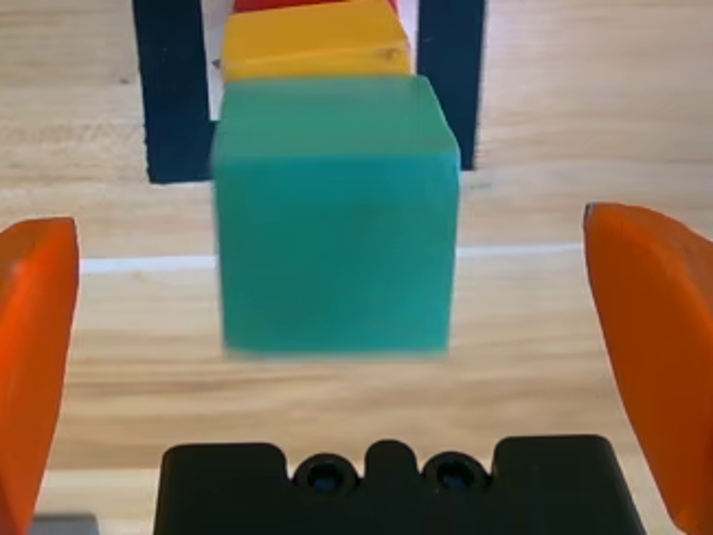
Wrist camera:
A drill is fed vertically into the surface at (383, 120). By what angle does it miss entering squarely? approx. 89 degrees
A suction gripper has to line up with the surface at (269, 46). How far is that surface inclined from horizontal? approx. 88 degrees
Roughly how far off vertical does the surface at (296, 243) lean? approx. 90 degrees
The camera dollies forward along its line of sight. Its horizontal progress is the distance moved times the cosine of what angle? approx. 59 degrees
